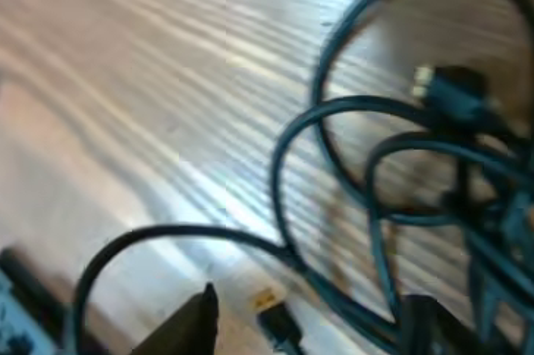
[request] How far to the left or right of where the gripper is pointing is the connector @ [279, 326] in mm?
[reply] left by 18 mm
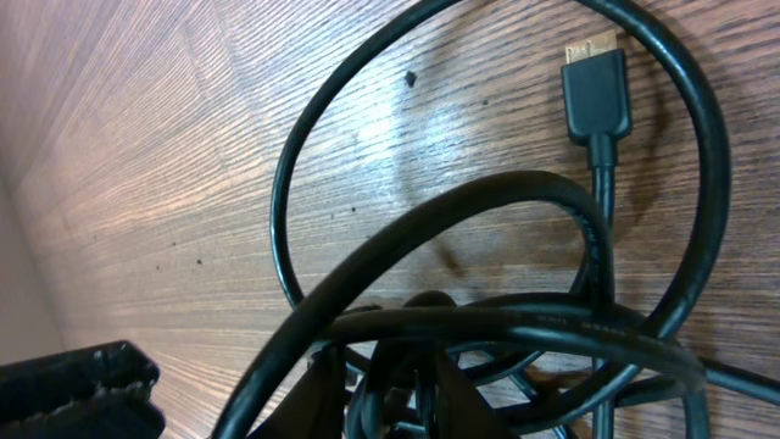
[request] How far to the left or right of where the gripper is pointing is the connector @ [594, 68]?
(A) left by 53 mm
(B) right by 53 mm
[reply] (B)
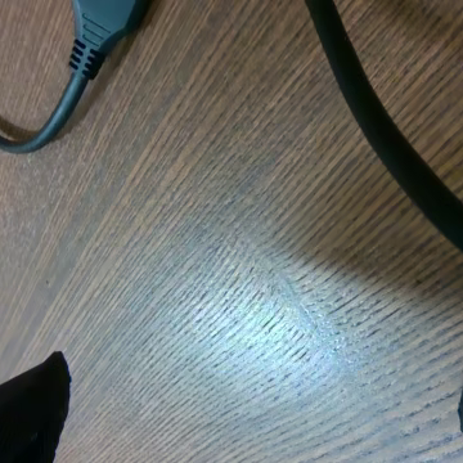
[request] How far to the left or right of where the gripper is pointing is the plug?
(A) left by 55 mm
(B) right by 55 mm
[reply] (A)
